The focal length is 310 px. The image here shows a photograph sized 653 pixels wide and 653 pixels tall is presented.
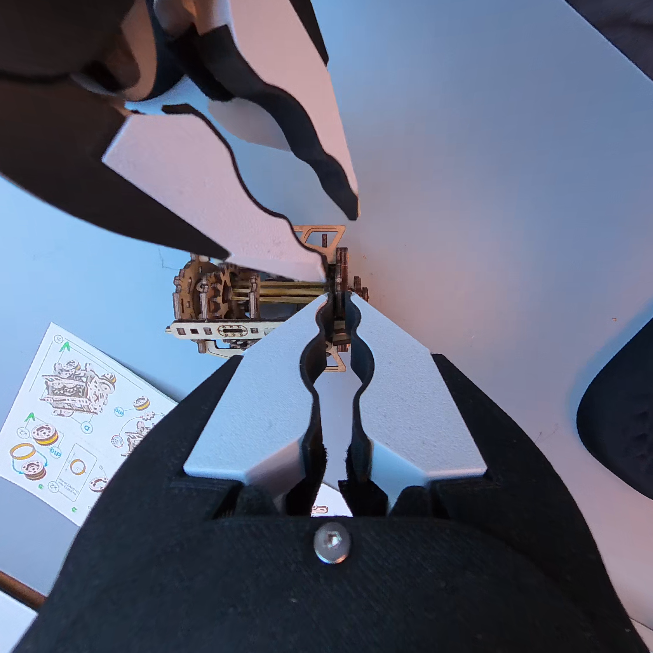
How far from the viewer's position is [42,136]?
0.065 meters

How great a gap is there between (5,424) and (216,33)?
0.318 m

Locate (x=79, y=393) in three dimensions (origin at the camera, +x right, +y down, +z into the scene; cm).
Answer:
(-18.3, 5.0, 24.6)

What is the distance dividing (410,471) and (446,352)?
0.551 ft

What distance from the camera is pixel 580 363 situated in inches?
8.24

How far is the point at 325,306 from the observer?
4.88 inches

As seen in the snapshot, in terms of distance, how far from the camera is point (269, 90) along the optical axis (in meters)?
0.097

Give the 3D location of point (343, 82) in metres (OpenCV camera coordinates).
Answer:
(0.012, -0.149, 0.189)

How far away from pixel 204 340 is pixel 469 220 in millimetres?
176

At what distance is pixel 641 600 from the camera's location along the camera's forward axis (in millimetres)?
242

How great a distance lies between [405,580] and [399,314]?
17.9 centimetres

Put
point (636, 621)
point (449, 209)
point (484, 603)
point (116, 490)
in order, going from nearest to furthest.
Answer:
1. point (484, 603)
2. point (116, 490)
3. point (449, 209)
4. point (636, 621)

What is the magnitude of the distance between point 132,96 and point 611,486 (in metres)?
0.354

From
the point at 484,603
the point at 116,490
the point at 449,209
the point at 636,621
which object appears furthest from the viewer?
the point at 636,621

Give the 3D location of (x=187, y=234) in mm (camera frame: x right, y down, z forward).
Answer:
(-39, -26, 91)

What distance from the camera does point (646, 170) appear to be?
18.2cm

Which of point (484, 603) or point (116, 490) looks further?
point (116, 490)

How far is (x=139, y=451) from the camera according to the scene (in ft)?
0.233

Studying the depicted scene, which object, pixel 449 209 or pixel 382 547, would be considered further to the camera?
pixel 449 209

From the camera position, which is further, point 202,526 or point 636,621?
point 636,621

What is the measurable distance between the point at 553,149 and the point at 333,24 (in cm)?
15.3

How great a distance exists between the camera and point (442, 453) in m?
0.067

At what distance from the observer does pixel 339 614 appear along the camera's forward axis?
43mm
